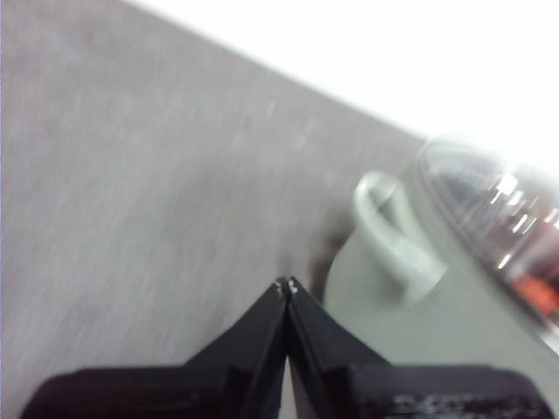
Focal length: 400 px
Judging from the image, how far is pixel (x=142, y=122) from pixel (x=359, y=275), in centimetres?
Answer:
It comes to 29.7 centimetres.
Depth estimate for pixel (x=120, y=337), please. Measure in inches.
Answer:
Its depth is about 9.1 inches.
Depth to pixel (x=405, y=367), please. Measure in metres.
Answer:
The camera is 0.057 metres from pixel (x=405, y=367).
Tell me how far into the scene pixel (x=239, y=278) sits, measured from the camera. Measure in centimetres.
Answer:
30.9 centimetres, roughly.
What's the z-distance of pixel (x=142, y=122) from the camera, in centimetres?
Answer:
Maybe 42.6 centimetres.
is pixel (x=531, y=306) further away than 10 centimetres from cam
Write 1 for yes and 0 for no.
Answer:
1
